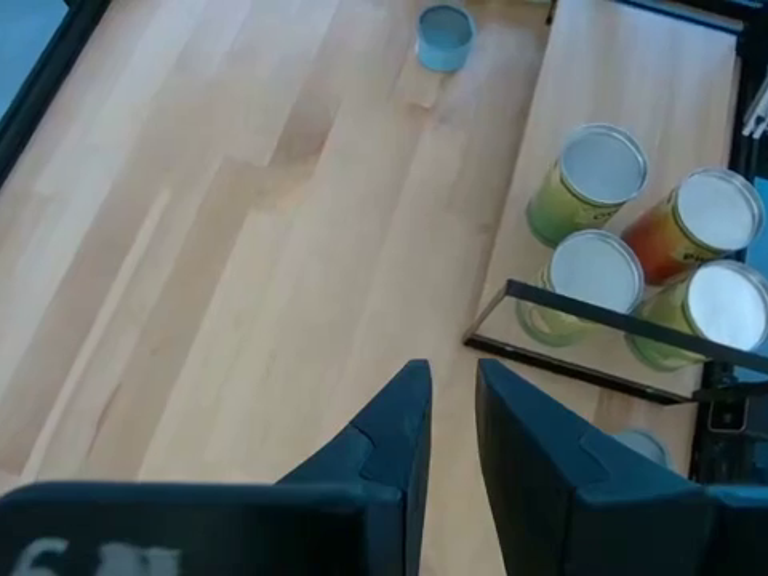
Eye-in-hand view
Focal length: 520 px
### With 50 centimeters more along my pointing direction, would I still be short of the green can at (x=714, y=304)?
no

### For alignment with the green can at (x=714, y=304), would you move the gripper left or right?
Right!

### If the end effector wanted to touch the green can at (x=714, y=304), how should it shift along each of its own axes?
Right by 21.3 centimeters, then down by 7.8 centimeters, then forward by 24.7 centimeters

